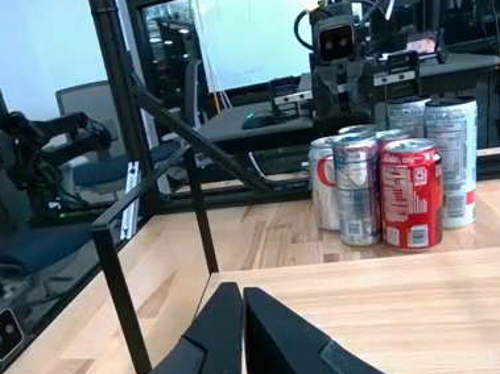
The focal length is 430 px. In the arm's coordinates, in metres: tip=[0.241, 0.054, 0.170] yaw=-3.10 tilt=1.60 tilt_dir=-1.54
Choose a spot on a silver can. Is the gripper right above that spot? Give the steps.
Silver can: at (355, 148)
Where the gripper would land: below the picture
Offset right in the picture ~ 0.153 m
Offset up in the picture ~ 0.404 m
Picture right, in the arm's axes = (cos(yaw), sin(yaw)) = (cos(-3.10), sin(-3.10)) = (-0.999, -0.042)
Picture up, in the arm's axes = (-sin(yaw), cos(yaw)) = (0.042, -0.999)
Move = offset right * picture right + offset up * picture up = 0.153 * (-0.999, -0.042) + 0.404 * (0.042, -0.999) = (-0.136, -0.410) m
New position = tip + move = (0.241, 0.054) + (-0.136, -0.410) = (0.105, -0.356) m
Distance to move = sqrt((-0.136)**2 + (-0.410)**2) = 0.432 m
Lined up (within 0.02 m)? 0.432 >= 0.02, so no
